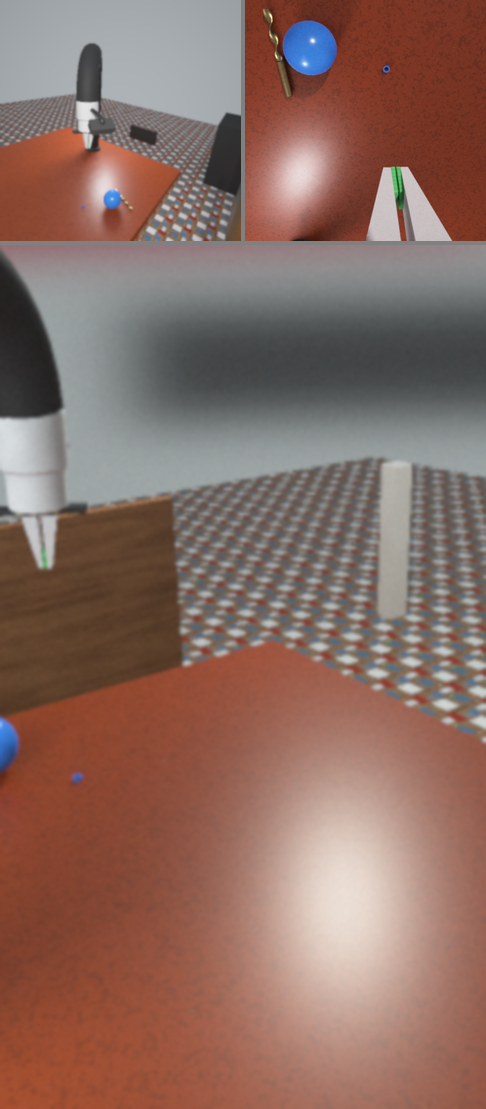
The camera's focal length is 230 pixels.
For this image, determine the depth of the ball at pixel [310, 47]. Answer: 265 millimeters, roughly.
For this image, determine the depth of the nut at pixel [386, 66]. Answer: 331 millimeters, roughly.
For this image, determine the depth of point [475, 33]. Answer: 310 millimeters, roughly.
For this image, determine the depth of point [471, 185]. Answer: 432 millimeters, roughly.
For this image, determine the depth of point [327, 97]. Answer: 362 millimeters, roughly.
For this image, determine the depth of point [278, 196]. Answer: 463 millimeters, roughly.
which of point [262, 228] and point [420, 102] does the camera see from farther away Answer: Looks like point [262, 228].
